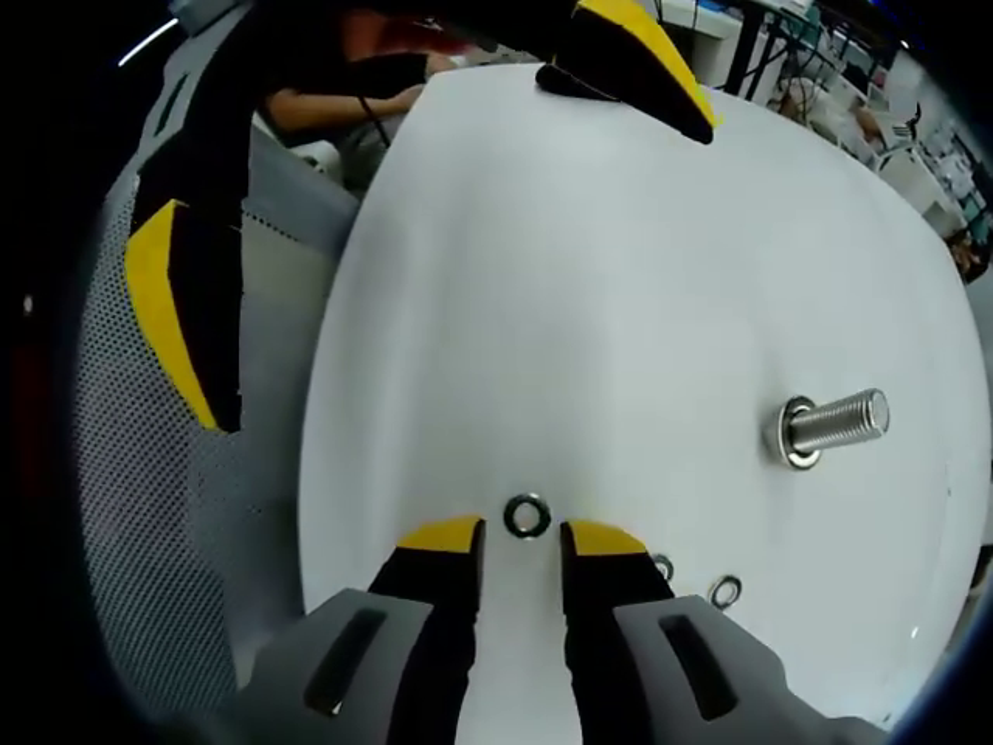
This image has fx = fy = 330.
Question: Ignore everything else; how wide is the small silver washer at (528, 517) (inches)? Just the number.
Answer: 0.7

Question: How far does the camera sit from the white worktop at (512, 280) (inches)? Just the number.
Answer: 6.2

